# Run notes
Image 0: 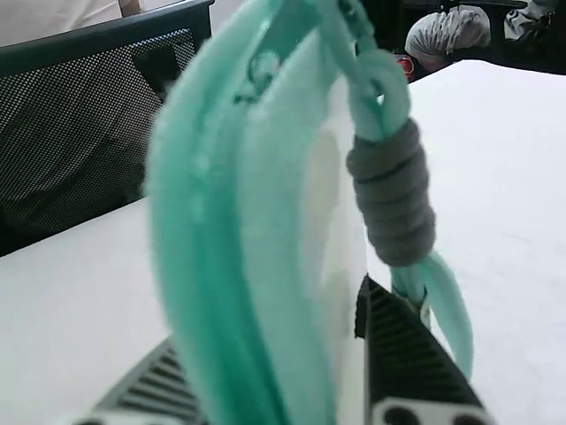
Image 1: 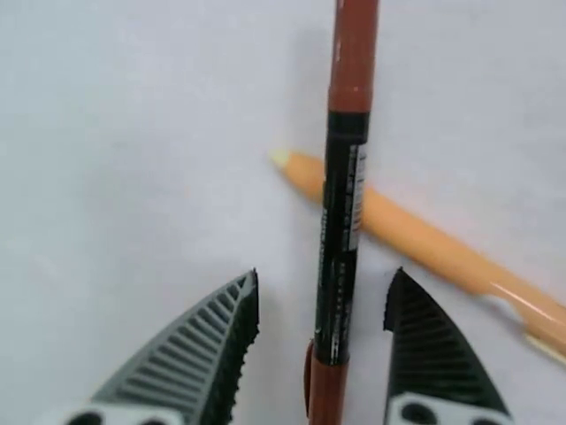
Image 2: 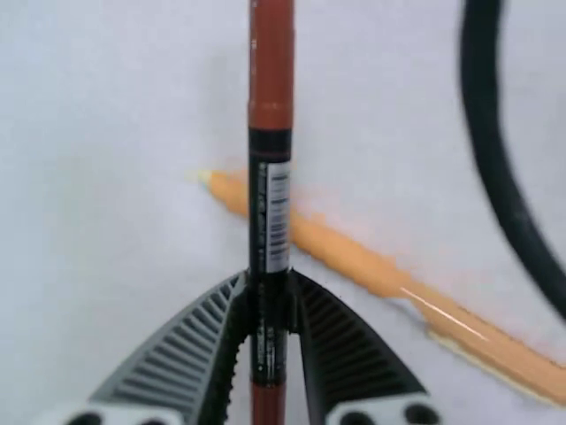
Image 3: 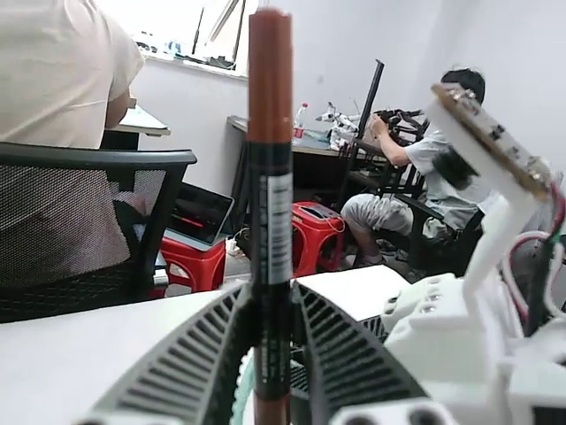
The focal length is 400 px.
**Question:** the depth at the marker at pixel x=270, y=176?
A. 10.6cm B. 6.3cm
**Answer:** A. 10.6cm

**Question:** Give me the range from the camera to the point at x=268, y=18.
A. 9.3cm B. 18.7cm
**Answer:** A. 9.3cm

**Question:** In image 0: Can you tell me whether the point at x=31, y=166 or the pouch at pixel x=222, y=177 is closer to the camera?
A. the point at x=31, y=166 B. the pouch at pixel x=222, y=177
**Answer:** B. the pouch at pixel x=222, y=177

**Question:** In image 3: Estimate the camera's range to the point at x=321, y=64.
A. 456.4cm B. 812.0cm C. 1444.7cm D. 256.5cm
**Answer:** D. 256.5cm

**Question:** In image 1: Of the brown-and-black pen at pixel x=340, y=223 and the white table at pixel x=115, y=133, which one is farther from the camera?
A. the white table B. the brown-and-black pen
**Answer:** A. the white table

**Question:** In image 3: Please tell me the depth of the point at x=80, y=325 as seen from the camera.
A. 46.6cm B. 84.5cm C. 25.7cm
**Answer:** A. 46.6cm

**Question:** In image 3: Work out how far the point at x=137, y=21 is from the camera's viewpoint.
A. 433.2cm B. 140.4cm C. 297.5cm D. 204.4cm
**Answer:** D. 204.4cm

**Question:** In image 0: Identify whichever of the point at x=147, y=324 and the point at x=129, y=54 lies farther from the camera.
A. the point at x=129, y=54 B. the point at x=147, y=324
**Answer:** A. the point at x=129, y=54

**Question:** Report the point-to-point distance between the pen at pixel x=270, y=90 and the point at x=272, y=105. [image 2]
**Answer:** 0.4cm

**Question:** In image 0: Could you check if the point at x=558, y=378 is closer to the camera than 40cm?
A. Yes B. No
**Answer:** A. Yes

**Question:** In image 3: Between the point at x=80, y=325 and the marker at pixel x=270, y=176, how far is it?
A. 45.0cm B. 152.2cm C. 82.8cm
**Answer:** A. 45.0cm

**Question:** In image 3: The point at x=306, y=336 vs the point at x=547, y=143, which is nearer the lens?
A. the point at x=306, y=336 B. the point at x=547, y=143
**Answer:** A. the point at x=306, y=336

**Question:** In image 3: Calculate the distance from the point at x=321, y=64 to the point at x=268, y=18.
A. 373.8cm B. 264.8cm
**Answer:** B. 264.8cm

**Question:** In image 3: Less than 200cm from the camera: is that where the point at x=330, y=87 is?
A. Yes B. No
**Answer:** B. No

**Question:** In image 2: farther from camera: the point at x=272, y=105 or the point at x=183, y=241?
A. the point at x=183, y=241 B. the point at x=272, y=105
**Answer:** A. the point at x=183, y=241

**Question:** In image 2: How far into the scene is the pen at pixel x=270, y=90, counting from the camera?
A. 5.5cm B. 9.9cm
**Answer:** B. 9.9cm

